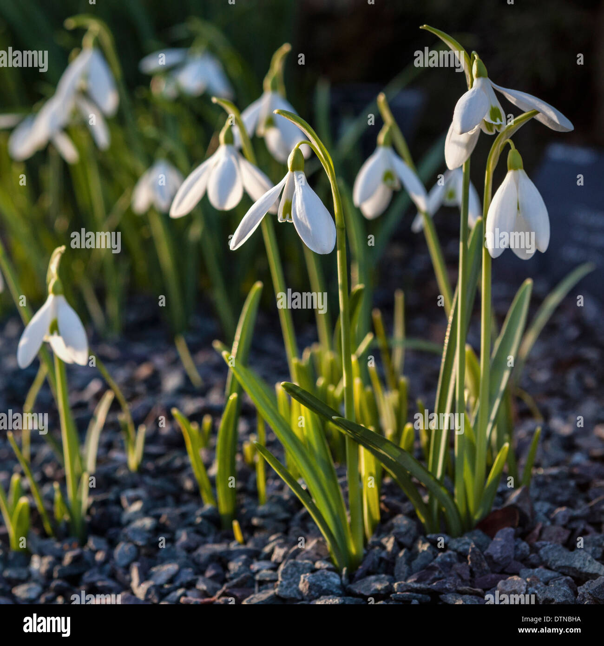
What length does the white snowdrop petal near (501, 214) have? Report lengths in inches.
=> Around 1.0 inches long.
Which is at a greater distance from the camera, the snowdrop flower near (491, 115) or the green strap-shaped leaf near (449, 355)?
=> Probably the green strap-shaped leaf.
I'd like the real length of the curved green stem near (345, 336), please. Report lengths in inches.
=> 5.3 inches, roughly.
